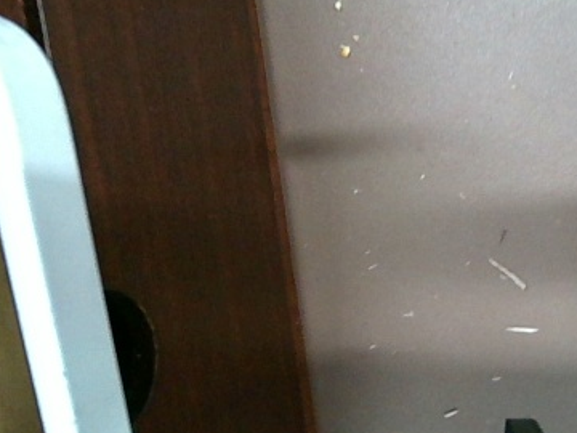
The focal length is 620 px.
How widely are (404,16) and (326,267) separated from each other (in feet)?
0.344

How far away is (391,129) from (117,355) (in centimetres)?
12.8

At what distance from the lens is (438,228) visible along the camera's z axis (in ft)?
0.773

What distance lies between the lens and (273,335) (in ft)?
0.811

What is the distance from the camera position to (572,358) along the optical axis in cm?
22.3

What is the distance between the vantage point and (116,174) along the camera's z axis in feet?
0.567

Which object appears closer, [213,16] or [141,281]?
[141,281]

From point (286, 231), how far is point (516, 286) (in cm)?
9.6

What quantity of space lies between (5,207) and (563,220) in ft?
0.591

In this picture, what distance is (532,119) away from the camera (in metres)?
0.211

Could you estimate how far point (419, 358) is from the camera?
251 millimetres

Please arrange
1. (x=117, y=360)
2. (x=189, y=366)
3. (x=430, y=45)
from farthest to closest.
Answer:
(x=430, y=45) > (x=189, y=366) > (x=117, y=360)

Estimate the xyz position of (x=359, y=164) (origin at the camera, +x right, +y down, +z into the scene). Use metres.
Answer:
(0.028, -0.021, 0.244)

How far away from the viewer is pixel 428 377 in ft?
0.823

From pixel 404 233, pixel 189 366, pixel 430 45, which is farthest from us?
pixel 404 233

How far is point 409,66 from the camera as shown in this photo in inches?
8.92

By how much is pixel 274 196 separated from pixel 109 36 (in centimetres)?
10.1

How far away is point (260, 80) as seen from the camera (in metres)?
0.246

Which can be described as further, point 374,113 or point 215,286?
point 374,113

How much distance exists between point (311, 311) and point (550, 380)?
0.101 metres

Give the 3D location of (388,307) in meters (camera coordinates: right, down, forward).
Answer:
(0.041, 0.037, 0.252)

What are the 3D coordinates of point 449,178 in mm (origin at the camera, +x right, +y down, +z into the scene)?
(61, -14, 229)

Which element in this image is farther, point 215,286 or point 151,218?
point 215,286
